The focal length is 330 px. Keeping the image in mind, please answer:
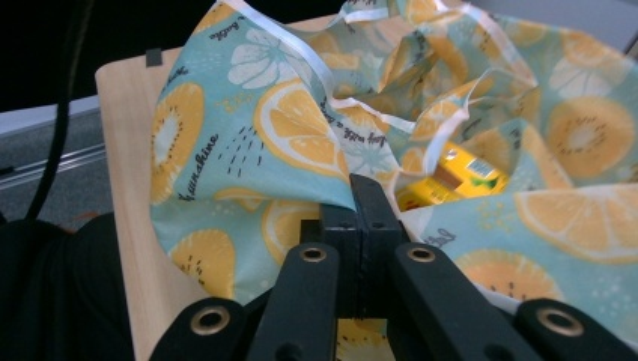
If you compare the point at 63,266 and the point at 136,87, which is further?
the point at 136,87

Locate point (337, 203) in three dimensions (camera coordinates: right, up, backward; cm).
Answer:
(0.5, -0.7, -9.1)

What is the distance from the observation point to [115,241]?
35.6 centimetres

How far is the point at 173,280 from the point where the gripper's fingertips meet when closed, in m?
0.180

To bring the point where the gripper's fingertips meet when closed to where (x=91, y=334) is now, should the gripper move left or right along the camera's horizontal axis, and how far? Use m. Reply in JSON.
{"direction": "left", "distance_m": 0.228}

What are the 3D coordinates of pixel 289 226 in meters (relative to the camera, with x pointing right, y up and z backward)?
(-0.009, -0.014, -0.102)

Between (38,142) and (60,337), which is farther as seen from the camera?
(38,142)

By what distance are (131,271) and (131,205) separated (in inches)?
2.63

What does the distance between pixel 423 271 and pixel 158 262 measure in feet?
0.770

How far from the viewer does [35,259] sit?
1.119 feet

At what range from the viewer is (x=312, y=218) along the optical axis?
0.101 m

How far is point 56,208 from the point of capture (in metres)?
1.259

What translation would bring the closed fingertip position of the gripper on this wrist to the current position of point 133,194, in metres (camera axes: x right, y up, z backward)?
(-0.176, -0.007, -0.181)

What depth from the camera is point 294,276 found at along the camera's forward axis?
63 millimetres

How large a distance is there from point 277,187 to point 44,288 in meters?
0.363

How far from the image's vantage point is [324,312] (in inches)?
2.12

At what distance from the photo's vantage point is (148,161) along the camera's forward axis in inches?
12.68

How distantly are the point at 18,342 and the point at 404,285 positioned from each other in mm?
374

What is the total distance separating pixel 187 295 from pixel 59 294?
7.70 inches

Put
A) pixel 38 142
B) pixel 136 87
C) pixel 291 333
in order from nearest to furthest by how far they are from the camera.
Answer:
pixel 291 333
pixel 136 87
pixel 38 142

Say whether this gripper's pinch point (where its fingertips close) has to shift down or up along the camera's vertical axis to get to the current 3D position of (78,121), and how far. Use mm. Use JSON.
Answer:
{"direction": "up", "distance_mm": 301}

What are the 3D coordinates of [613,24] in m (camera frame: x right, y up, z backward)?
(0.991, 0.523, -1.096)

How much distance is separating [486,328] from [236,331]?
39mm

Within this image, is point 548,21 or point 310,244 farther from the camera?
point 548,21

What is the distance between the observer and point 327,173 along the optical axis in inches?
3.77

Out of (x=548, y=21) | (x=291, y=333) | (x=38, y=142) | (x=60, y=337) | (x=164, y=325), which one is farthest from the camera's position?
(x=38, y=142)

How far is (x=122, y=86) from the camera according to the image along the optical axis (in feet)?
1.365
